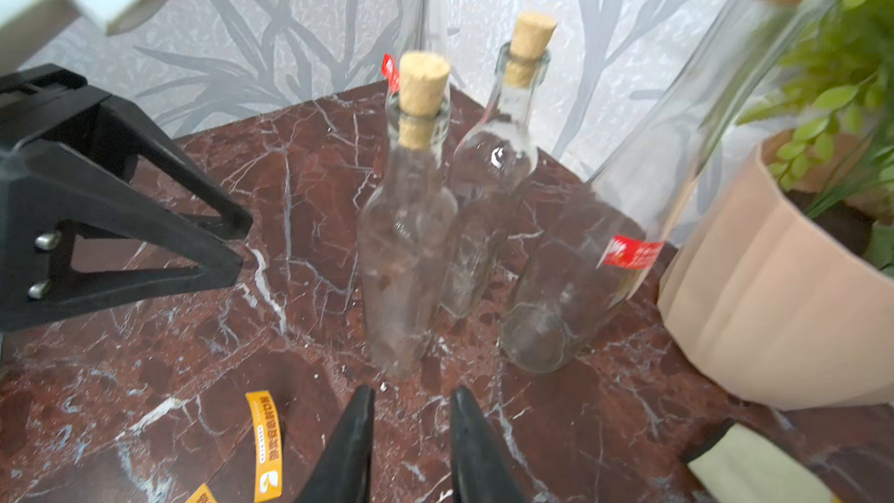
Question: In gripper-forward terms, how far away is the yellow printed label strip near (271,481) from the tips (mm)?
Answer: Something like 84 mm.

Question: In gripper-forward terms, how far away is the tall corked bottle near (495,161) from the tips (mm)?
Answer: Something like 160 mm.

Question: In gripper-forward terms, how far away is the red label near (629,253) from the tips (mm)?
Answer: Something like 109 mm.

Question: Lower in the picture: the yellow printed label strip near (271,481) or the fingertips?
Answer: The yellow printed label strip near (271,481) is lower in the picture.

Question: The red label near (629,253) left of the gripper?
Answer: nope

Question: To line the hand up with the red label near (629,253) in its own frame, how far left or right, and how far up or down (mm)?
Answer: Shift 132 mm right and 25 mm down.

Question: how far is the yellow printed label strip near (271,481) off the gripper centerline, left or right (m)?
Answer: My estimate is 0.113 m left.

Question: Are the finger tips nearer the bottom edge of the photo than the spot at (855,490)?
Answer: Nope.

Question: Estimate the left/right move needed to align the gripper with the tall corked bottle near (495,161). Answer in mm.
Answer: Maybe 57 mm right.

